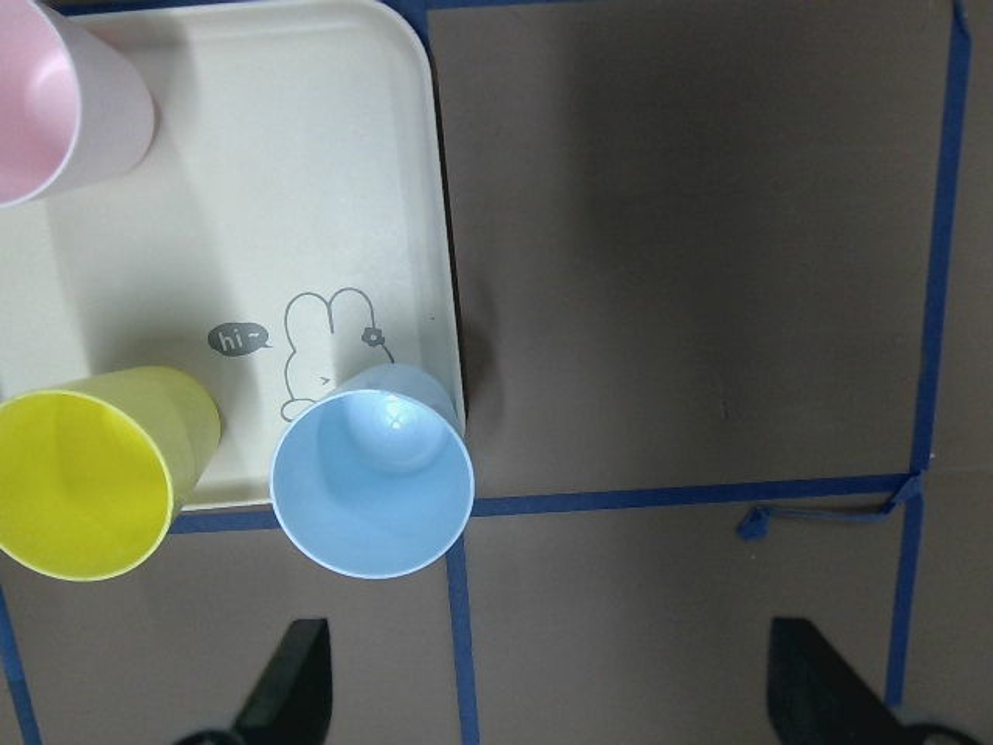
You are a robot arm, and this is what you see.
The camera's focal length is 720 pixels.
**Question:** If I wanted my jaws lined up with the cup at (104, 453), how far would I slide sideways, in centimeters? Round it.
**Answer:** 19 centimeters left

